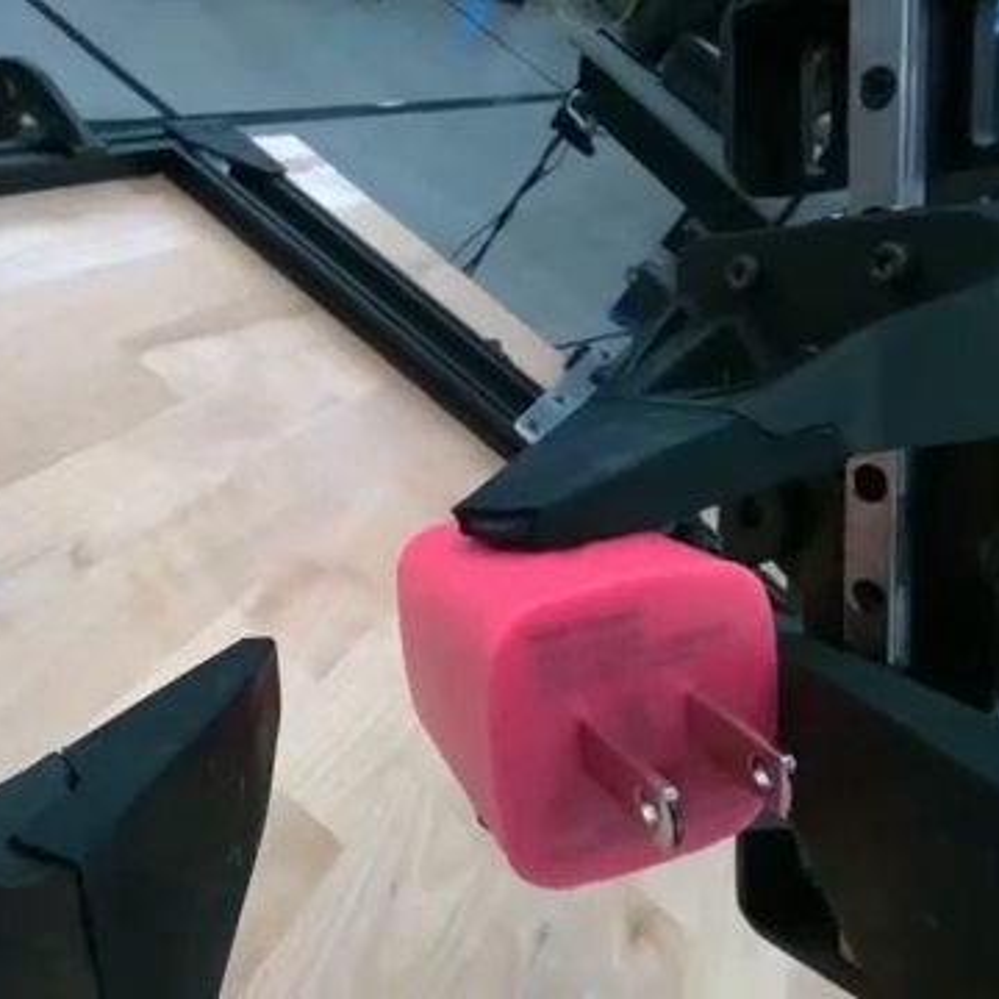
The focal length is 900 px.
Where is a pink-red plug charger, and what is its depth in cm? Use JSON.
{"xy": [584, 689], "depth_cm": 9.6}
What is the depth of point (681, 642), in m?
0.097
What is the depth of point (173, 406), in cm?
43.1
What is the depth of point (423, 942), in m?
0.309
